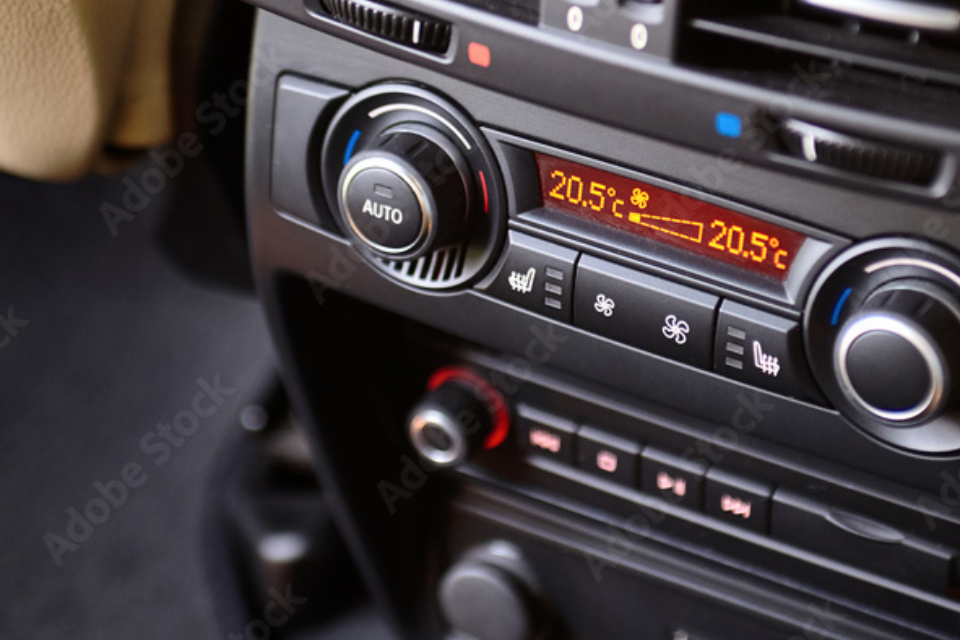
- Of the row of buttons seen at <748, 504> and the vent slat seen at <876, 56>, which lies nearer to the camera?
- The vent slat
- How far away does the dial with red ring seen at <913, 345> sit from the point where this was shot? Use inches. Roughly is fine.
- Around 20 inches
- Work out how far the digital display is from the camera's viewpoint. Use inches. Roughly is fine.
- Around 21 inches
